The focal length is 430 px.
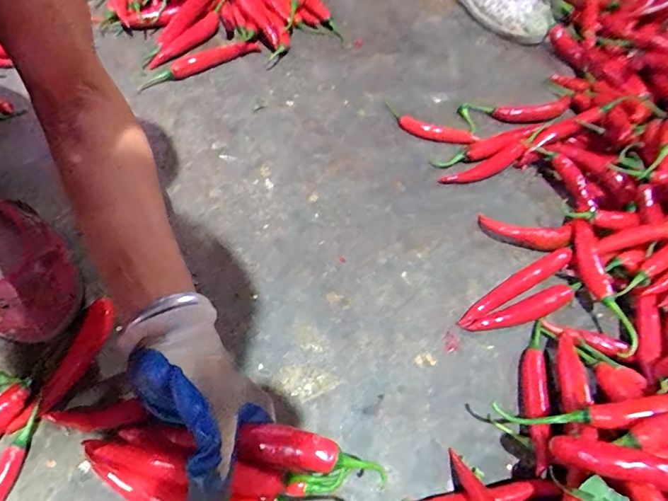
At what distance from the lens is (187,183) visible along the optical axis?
1.511ft

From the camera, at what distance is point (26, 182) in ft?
1.703

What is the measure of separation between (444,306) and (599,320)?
14.4cm

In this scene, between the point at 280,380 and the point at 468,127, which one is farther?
the point at 468,127

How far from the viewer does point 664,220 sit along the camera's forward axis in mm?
409

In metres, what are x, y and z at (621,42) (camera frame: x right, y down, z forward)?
(0.358, -0.259, 0.549)

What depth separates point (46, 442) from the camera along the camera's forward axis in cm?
32.3

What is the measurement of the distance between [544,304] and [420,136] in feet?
0.788

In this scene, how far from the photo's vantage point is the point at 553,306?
391 mm

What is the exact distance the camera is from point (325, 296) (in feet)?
1.328

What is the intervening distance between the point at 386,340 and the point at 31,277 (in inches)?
12.30

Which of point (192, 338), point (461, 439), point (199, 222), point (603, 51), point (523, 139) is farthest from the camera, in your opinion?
point (603, 51)

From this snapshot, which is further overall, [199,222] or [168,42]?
[168,42]

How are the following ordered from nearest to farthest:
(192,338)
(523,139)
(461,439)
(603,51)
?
(192,338)
(461,439)
(523,139)
(603,51)

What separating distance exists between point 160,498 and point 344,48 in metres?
0.583

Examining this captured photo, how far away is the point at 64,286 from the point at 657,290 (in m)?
0.517

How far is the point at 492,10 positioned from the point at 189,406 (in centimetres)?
65.1

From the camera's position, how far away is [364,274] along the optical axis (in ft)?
1.372

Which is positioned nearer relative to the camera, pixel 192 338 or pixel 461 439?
pixel 192 338

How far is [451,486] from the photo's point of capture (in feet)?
1.090

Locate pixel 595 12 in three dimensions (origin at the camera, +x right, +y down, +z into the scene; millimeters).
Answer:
(368, -336, 621)

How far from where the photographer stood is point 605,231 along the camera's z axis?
423 mm

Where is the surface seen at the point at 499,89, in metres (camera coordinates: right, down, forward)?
(0.218, -0.213, 0.578)
